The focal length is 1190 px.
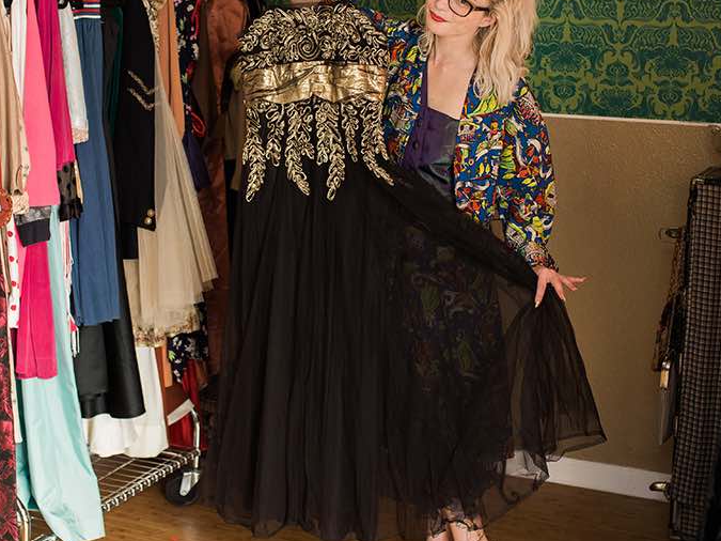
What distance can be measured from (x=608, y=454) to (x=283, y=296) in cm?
141

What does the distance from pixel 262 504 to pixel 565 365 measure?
795mm

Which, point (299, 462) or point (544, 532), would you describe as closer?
point (299, 462)

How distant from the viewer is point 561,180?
144 inches

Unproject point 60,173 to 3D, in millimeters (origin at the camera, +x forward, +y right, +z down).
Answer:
(2842, -717, -231)

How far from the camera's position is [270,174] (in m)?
2.87

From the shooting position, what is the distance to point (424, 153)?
113 inches

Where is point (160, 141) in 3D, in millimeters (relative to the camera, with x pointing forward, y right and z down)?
(3099, -521, -336)

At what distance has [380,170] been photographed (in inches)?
111

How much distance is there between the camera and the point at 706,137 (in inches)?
135

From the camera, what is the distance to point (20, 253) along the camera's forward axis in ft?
9.09

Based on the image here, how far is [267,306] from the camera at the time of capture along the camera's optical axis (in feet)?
9.51

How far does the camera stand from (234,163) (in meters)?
3.46

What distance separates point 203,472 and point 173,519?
0.39 m

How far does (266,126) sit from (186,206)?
1.36 ft

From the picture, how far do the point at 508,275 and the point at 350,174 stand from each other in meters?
0.44

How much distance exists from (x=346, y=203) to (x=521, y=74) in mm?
526

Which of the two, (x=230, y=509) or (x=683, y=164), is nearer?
(x=230, y=509)

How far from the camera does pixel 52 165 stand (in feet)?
9.08

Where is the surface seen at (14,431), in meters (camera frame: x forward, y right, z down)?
(2.84, -0.82, 0.38)
